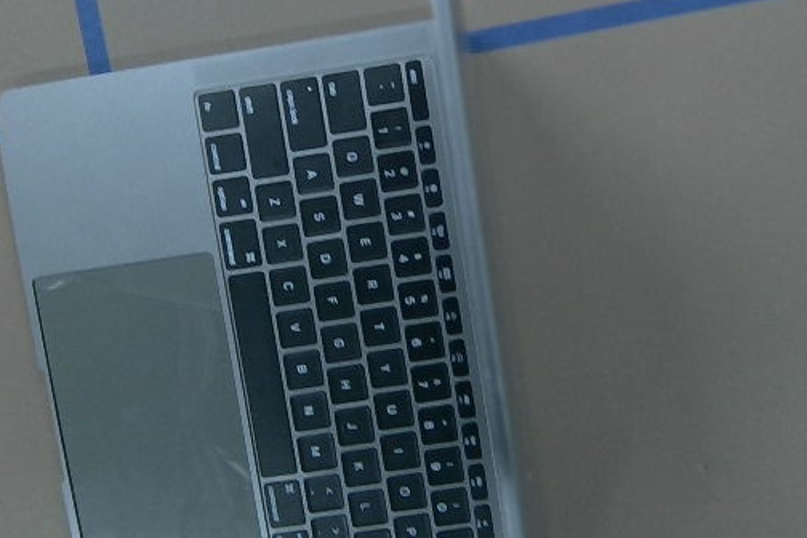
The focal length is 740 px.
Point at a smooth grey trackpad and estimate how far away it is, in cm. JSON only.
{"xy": [149, 410], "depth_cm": 34.5}
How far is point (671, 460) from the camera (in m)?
0.342
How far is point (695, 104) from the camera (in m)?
0.332
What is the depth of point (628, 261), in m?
0.338
